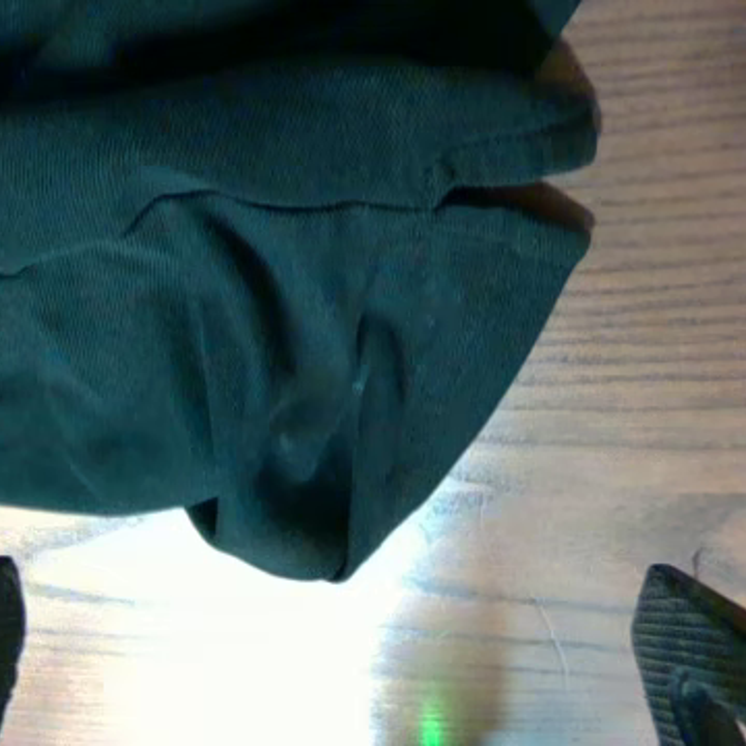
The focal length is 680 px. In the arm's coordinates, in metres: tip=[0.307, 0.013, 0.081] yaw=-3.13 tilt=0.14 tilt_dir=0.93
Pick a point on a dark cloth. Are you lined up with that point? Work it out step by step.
Dark cloth: pixel (98, 270)
Where the gripper would land: (359, 340)
Gap right in the picture ≈ -0.062 m
Gap up in the picture ≈ 0.017 m
Picture right, in the arm's axes = (cos(yaw), sin(yaw)) = (cos(-3.13), sin(-3.13)) = (-1.000, -0.012)
Picture up, in the arm's axes = (-sin(yaw), cos(yaw)) = (0.012, -1.000)
Move = gap right * picture right + gap up * picture up = -0.062 * (-1.000, -0.012) + 0.017 * (0.012, -1.000) = (0.062, -0.016) m
Goal = tip + move = (0.307, 0.013) + (0.062, -0.016) = (0.369, -0.003) m
Length of the move = sqrt(0.062^2 + (-0.016)^2) = 0.064 m
Lined up (within 0.02 m)? 0.064 >= 0.02, so no
